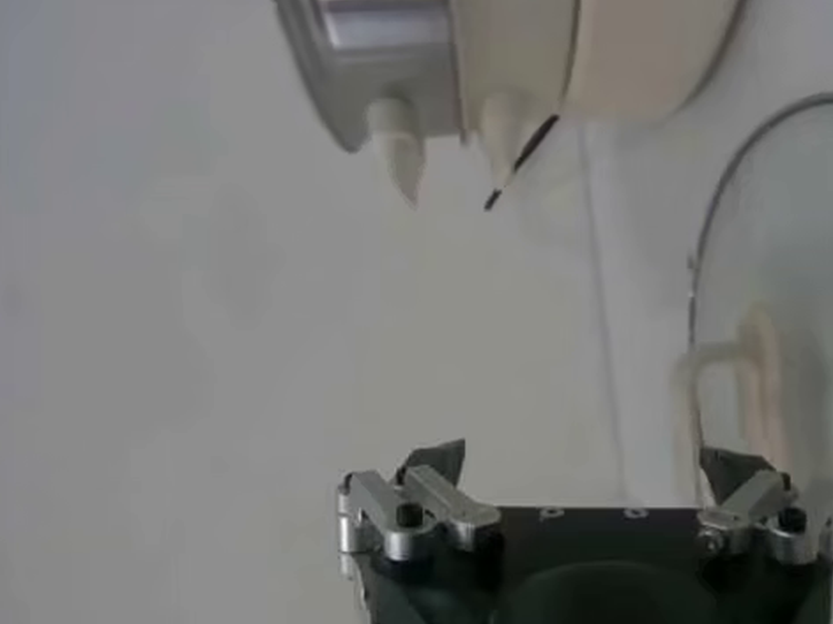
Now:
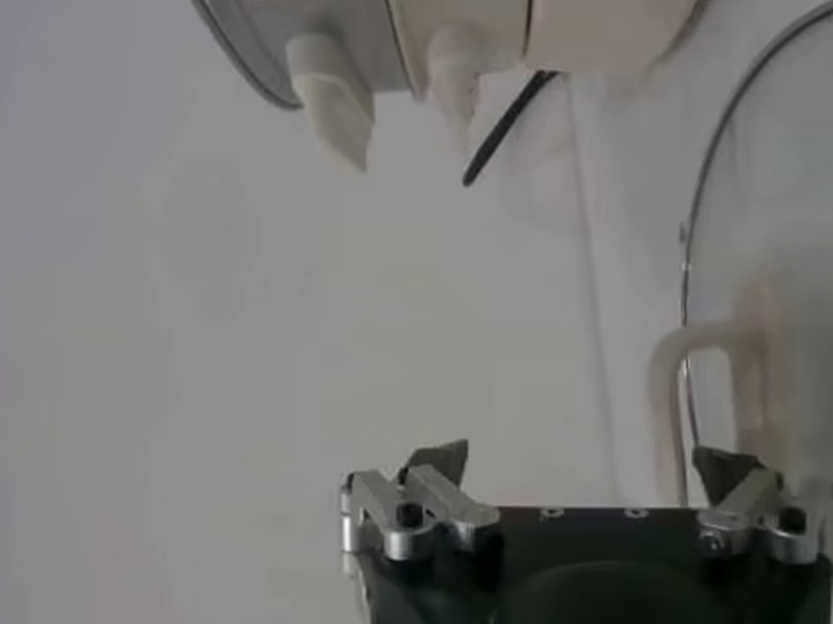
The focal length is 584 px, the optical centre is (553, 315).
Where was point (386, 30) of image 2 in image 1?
[451, 97]
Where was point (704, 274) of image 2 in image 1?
[710, 298]
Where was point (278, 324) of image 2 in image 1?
[311, 335]
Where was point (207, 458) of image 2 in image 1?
[243, 460]
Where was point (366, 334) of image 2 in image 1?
[392, 346]
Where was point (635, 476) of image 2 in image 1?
[642, 478]
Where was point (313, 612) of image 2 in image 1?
[339, 605]
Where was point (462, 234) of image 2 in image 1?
[482, 253]
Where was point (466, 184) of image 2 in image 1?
[485, 210]
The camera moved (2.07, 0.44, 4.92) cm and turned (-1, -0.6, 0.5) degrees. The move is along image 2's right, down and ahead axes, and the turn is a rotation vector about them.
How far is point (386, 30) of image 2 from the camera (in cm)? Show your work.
Match in image 1: (451, 97)
Lens distortion: small
Corrected for the turn = (451, 97) rotated by (1, 0.6, -0.5) degrees = (455, 87)
Disparity in x = 455 − 386 = 69 px
Pixels from centre = 455 − 553 = -98 px
Depth = (focal length × move right − pixels from centre × move ahead) / disparity = (584 × 2.07 − (-98) × 4.92) / 69 = (1208.88 − (-482.16)) / 69 = 1691.04 / 69 = 24.5 cm
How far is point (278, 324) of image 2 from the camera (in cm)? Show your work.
Match in image 1: (311, 335)
Lens distortion: small
Corrected for the turn = (311, 335) rotated by (1, 0.6, -0.5) degrees = (318, 327)
Disparity in x = 318 − 278 = 40 px
Pixels from centre = 318 − 553 = -235 px
Depth = (focal length × move right − pixels from centre × move ahead) / disparity = (584 × 2.07 − (-235) × 4.92) / 40 = (1208.88 − (-1156.2)) / 40 = 2365.08 / 40 = 59.1 cm
